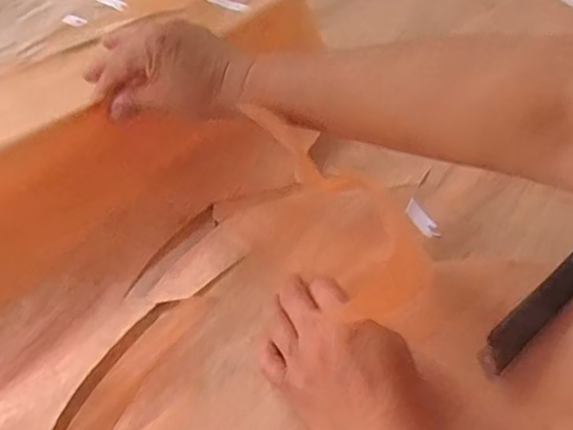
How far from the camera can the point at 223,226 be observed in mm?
454

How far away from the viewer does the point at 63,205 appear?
0.436 m

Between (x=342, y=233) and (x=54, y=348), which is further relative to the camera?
(x=342, y=233)

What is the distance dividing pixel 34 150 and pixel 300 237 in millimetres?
203

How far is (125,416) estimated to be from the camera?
37.2 cm

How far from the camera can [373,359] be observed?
343 millimetres

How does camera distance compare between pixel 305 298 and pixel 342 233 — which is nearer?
pixel 305 298

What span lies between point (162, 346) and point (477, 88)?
25.9 centimetres

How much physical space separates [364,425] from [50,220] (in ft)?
0.873

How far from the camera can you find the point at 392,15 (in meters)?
0.645

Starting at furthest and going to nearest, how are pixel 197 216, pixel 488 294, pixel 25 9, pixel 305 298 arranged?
pixel 25 9
pixel 197 216
pixel 488 294
pixel 305 298

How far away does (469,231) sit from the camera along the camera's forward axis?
1.475 ft

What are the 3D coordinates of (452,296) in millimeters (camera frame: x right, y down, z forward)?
(120, 59, 420)

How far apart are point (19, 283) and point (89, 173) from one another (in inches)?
3.64

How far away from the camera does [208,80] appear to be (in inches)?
15.70

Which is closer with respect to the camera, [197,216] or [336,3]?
[197,216]

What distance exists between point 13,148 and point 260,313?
0.208m

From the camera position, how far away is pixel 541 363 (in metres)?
0.390

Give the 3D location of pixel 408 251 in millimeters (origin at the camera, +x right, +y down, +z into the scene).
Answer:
(94, 28, 446)

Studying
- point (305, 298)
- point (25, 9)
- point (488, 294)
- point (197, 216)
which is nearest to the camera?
point (305, 298)

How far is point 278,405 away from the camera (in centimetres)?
37.6

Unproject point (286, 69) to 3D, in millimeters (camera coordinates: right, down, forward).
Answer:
(0, -96, 387)

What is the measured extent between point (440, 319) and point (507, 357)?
0.051m
